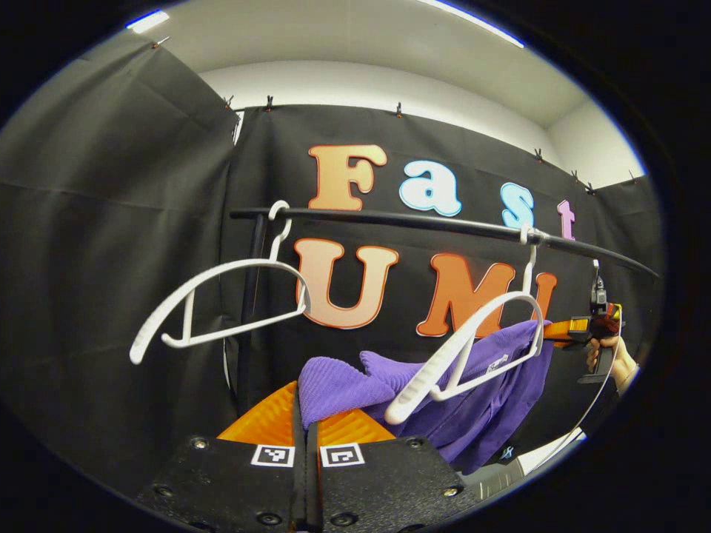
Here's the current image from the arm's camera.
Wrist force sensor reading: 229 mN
- From this vantage point, how far off is point (221, 225), in inches? A rough figure will do. Return JSON.
- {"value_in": 29}
- How far off is point (298, 185) from whoever took this picture, in inches? A rough figure will do. Return JSON.
- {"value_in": 31}
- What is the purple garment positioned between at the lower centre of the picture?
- The edge of the purple garment is held at the tips of the orange gripper fingers.
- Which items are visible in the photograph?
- The photograph shows white hangers, a black rail, a purple garment, colourful letters, black curtains, grippers and a person's hand.
- is point (109, 314) further away than 9 inches from cam
Return JSON.
- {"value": true}
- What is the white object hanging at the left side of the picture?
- It is a white clothes hanger.
- What depth does the camera see the black rail near (398, 220) at, in inches? A rough figure will do. Return JSON.
- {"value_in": 11}
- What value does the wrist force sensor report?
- 229 mN
